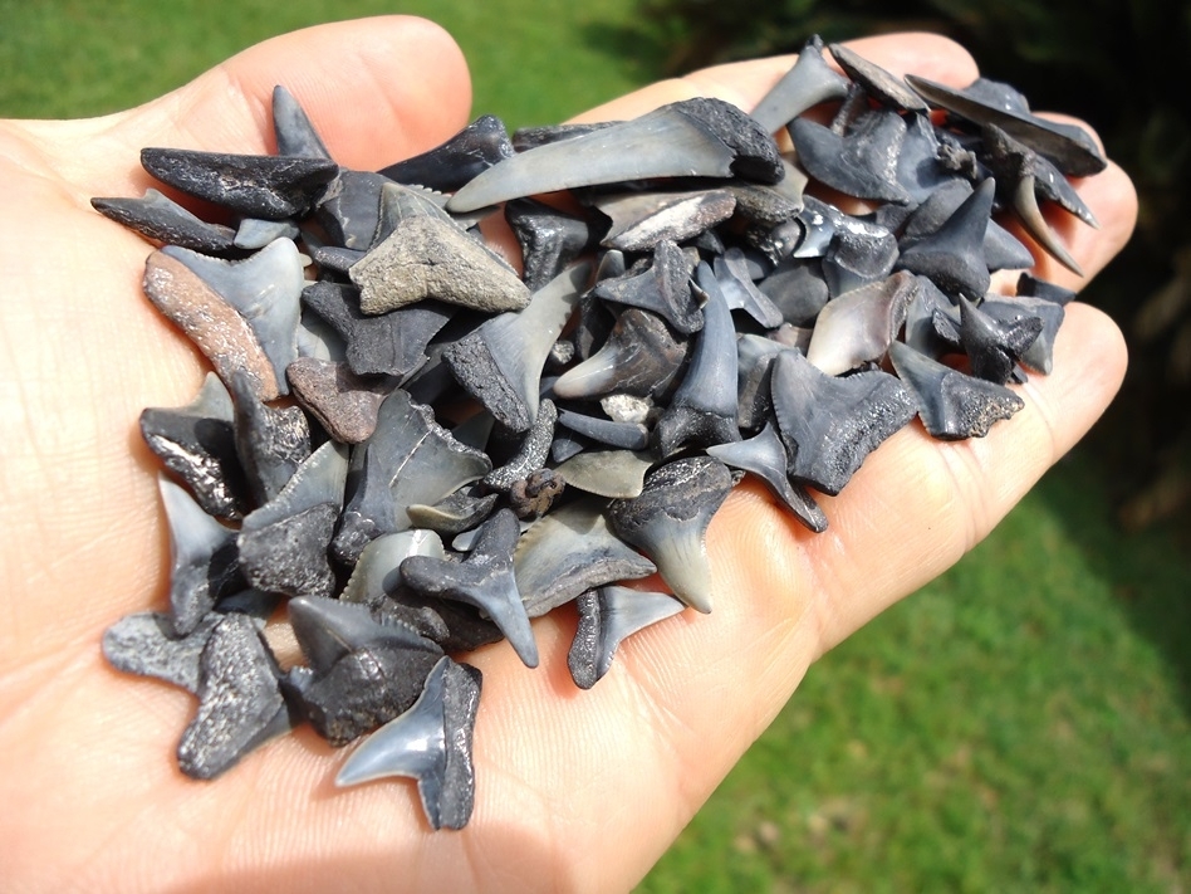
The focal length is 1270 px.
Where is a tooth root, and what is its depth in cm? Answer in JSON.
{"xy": [429, 746], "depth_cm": 14.0}
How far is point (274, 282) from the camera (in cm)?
15.7
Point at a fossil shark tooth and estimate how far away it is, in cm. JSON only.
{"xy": [636, 154], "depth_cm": 16.8}
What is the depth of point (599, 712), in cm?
15.0
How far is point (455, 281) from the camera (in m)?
0.16
